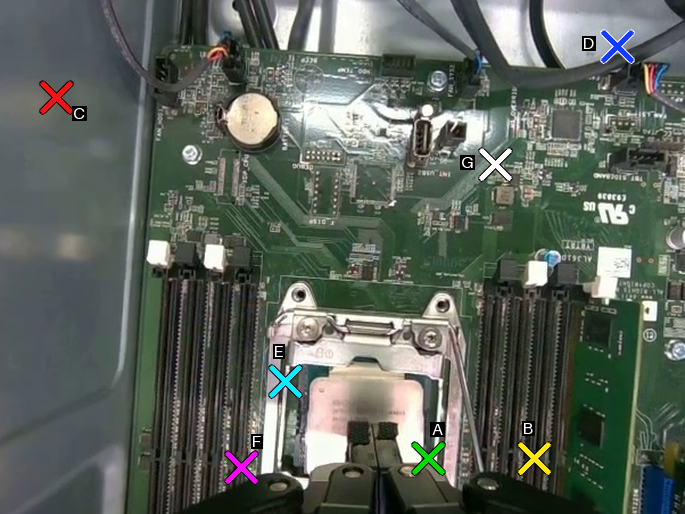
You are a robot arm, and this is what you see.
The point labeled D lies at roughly 19.0 cm from the camera.
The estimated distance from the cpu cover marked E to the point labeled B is 10.0 cm.
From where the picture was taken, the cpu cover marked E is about 17.2 cm away.
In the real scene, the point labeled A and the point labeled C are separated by 17.0 cm, point to point.
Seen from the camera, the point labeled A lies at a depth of 16.8 cm.
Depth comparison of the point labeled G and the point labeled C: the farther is the point labeled G.
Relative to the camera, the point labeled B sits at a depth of 17.0 cm.
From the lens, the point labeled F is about 17.4 cm away.
